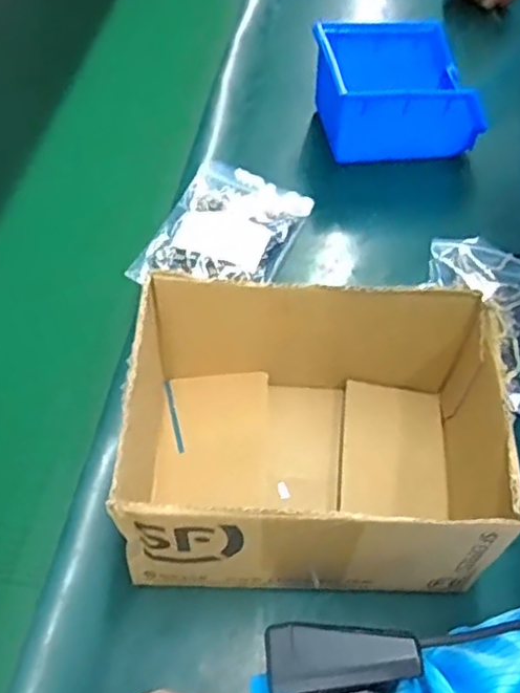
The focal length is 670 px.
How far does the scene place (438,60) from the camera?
65.9 centimetres

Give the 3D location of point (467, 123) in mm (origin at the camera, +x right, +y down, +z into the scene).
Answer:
(182, -190, 603)

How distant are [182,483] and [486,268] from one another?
0.973ft

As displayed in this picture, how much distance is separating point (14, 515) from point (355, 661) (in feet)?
0.776

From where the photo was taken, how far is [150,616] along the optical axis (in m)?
0.366

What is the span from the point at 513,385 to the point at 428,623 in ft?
0.606

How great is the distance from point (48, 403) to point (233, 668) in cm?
22.0

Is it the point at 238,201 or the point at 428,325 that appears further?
the point at 238,201

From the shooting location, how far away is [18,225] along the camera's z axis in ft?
1.880

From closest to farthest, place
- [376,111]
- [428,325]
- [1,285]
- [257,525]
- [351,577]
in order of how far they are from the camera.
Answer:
[257,525] → [351,577] → [428,325] → [1,285] → [376,111]

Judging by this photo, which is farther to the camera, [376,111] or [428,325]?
[376,111]

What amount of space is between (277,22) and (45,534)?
62.2 cm

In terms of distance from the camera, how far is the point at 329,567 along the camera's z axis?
34.8 cm

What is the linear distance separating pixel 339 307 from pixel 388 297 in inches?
1.23

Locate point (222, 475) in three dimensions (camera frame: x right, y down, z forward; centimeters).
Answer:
(-2.3, 8.1, 41.3)

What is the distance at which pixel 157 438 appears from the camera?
433 mm

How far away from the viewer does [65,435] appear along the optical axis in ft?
1.492

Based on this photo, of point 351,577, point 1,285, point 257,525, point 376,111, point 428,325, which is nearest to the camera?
point 257,525

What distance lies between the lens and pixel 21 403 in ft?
1.530

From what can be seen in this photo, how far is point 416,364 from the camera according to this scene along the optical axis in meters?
0.433

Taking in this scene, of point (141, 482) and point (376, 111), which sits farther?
point (376, 111)

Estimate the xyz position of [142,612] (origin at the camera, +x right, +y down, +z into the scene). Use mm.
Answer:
(-66, 150, 366)

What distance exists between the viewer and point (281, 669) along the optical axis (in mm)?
282
